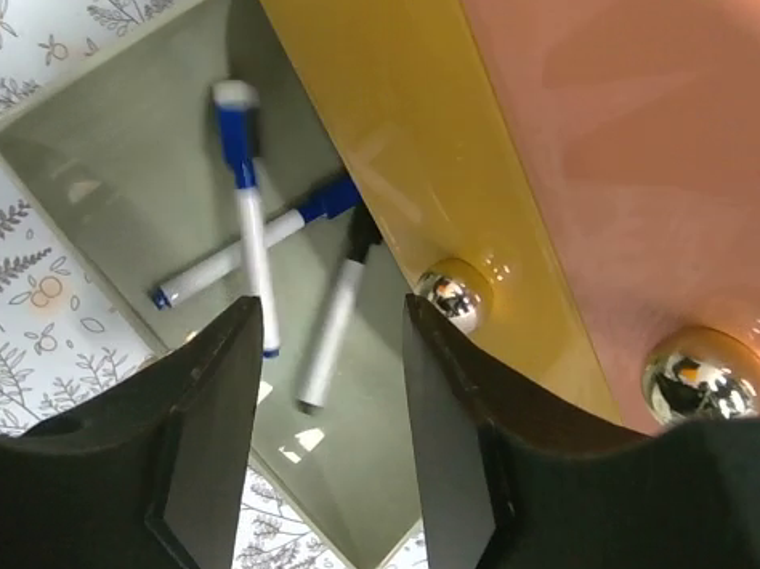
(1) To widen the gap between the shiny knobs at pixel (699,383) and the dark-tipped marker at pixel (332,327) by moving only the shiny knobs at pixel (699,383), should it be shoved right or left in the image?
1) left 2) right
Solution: 2
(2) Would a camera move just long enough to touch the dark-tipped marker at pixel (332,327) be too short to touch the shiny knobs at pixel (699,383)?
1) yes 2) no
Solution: 2
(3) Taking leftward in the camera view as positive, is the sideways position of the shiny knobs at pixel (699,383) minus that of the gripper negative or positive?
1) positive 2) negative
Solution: 2
